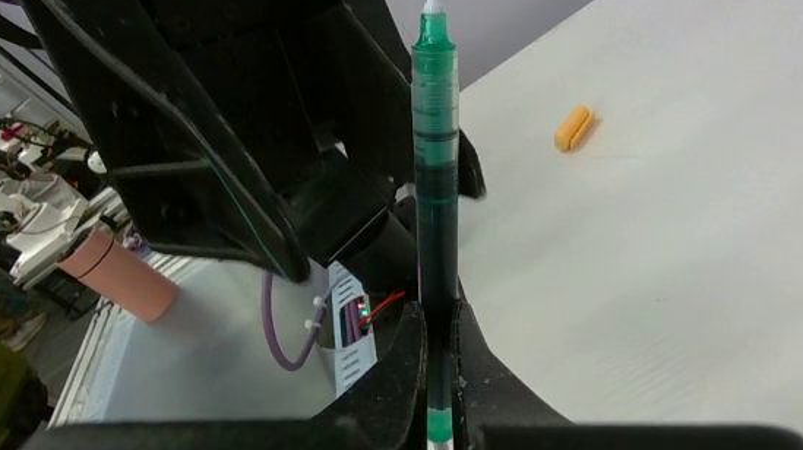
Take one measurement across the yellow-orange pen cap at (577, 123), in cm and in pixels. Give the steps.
True span ≈ 4.4 cm
Opposite edges: (560, 149), (587, 109)
Apparent span = sqrt((587 - 560)^2 + (149 - 109)^2) = 48 px
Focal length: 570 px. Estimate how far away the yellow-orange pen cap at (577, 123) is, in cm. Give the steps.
Depth = focal length * true span / apparent span = 570 * 4.4 / 48 = 52.2 cm
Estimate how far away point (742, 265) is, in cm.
35.2
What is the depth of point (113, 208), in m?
1.156
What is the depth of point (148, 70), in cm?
12.5
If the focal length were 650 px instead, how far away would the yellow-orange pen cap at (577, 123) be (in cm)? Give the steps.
Depth = focal length * true span / apparent span = 650 * 4.4 / 48 = 59.6 cm
